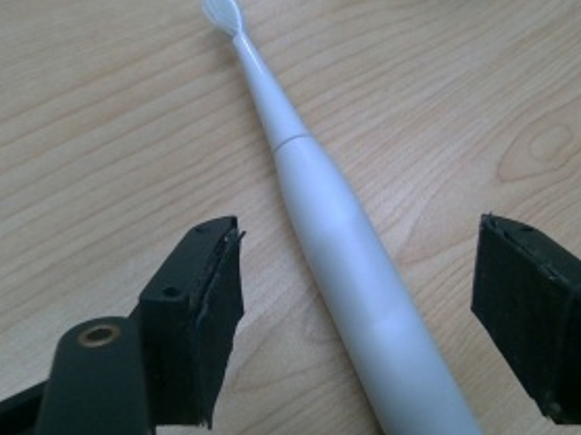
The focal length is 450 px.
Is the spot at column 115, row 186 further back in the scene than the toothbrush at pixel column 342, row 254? Yes.
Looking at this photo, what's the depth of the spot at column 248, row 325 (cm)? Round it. 15 cm.
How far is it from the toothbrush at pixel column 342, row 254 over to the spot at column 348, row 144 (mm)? 56 mm.
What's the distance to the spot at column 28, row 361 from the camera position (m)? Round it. 0.14 m.
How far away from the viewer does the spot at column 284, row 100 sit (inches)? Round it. 7 in.
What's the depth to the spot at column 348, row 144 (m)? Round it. 0.18 m.
